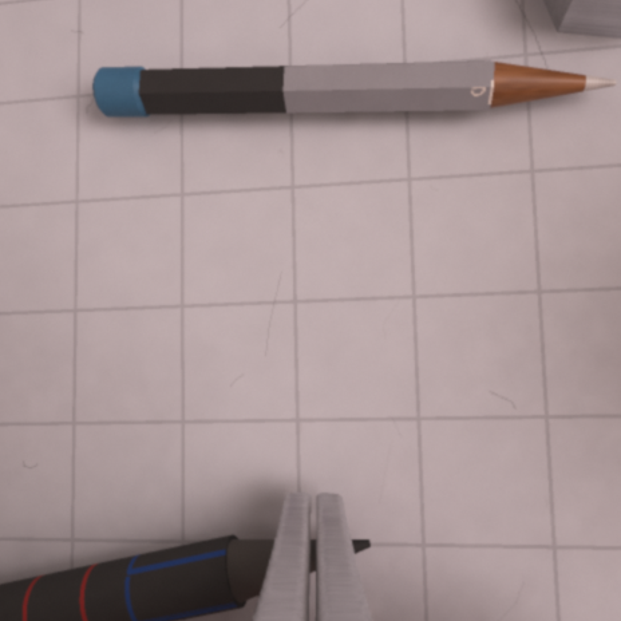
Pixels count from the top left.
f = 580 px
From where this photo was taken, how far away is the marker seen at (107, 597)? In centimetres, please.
11.1 cm
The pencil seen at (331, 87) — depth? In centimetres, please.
11.9 cm
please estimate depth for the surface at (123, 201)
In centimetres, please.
13.4 cm
